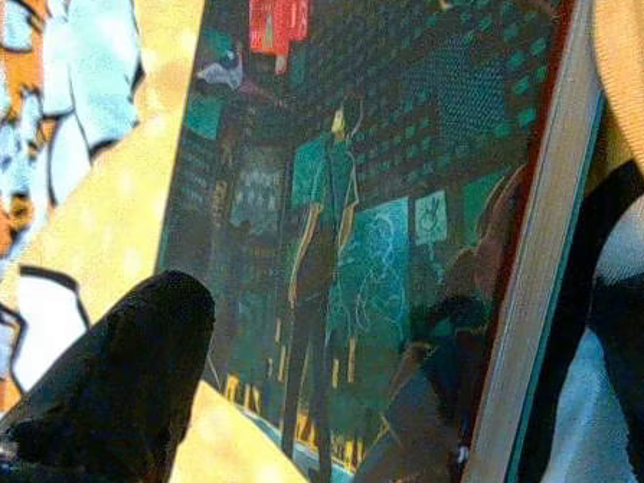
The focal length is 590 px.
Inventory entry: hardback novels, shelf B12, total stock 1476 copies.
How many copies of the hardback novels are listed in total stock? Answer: The total stock is listed as 1476 copies.
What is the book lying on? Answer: A brightly patterned surface
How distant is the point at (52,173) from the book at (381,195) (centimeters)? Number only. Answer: 33.2
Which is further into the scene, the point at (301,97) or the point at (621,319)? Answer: point at (301,97)
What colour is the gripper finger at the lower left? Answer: Black
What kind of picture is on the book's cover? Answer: An illustration of a tall standing figure
